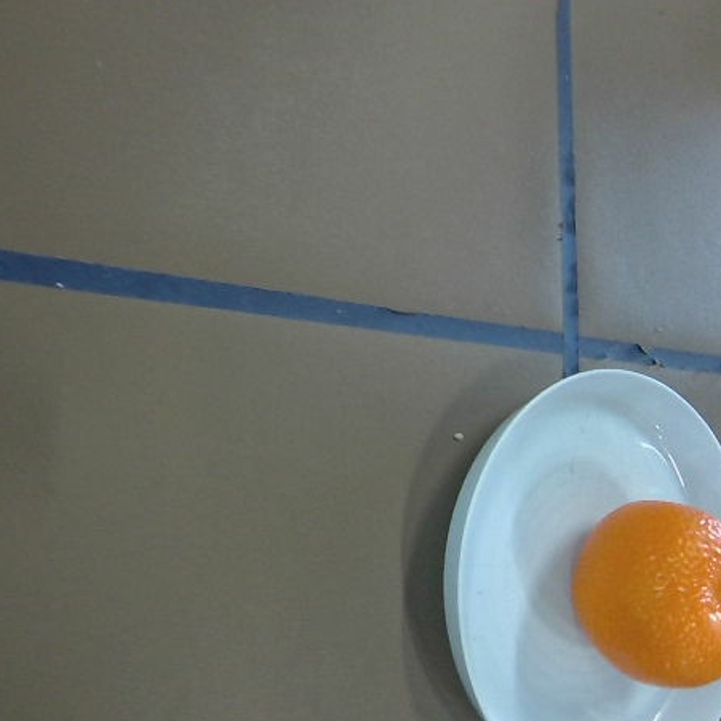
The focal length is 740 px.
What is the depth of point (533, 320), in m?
0.343
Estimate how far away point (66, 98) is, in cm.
25.4
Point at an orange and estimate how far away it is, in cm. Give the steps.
Position in the image: (667, 595)
Edges: (648, 683), (684, 506)
Size in pixels = sqrt((684 - 648)^2 + (683 - 506)^2) = 181 px
True size: about 7.8 cm
Depth = focal length * true size / size in pixels = 740 * 7.8 / 181 = 31.9 cm
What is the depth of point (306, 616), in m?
0.282
